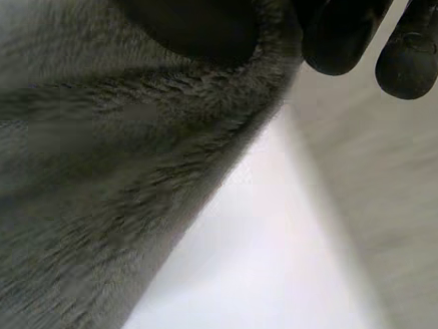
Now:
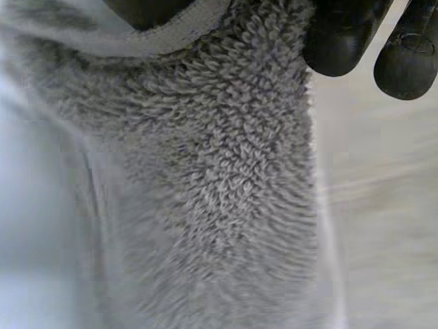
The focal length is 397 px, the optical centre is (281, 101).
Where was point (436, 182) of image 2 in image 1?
[384, 103]
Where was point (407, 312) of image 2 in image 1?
[391, 226]
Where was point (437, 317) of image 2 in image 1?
[417, 221]
